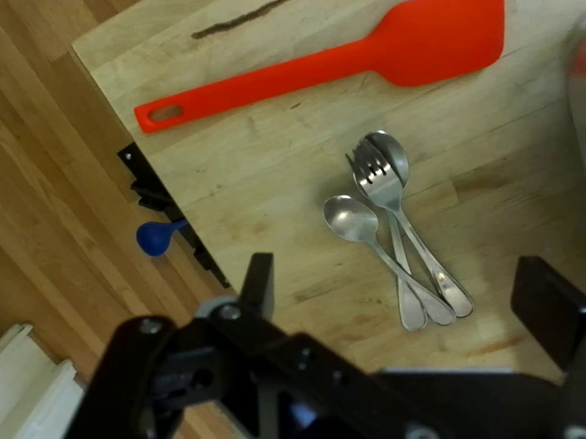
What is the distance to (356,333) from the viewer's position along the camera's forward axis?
0.41m

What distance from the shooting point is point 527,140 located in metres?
0.33

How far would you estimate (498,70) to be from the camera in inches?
12.05

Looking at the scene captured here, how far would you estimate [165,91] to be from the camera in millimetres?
323

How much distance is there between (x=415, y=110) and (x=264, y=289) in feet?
0.77

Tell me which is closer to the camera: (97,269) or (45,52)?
(45,52)

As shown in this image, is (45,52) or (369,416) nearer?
(369,416)

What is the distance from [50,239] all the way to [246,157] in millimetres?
1301

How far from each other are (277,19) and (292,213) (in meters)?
0.14

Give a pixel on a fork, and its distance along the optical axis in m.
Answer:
(385,190), 0.339 m

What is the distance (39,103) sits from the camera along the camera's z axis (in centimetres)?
124.7

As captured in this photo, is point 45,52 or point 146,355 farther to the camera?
point 45,52

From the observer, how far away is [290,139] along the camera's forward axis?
334mm

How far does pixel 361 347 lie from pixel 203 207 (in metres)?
0.20

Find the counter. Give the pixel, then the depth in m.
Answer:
(279, 201), 0.356 m

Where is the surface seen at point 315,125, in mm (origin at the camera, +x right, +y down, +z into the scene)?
(16, -69, 329)

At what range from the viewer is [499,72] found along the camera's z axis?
30.6 centimetres

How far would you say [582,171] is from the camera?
333 mm

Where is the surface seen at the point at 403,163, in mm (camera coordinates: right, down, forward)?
(81, -41, 327)
